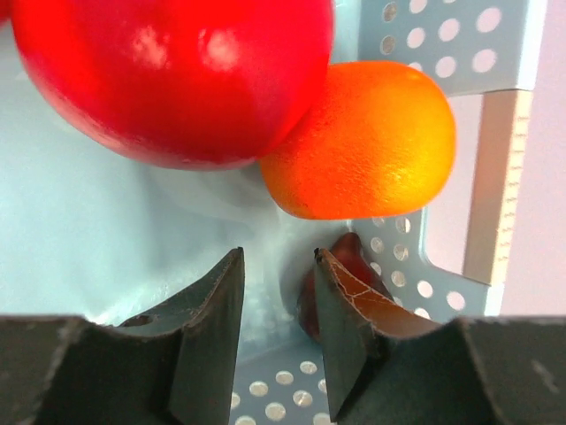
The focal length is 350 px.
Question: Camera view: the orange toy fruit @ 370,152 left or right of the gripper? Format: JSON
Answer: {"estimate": "right"}

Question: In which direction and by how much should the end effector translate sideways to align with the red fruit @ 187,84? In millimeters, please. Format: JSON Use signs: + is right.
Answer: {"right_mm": -20}

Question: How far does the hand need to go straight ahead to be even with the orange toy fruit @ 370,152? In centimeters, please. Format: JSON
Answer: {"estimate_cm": 0.8}

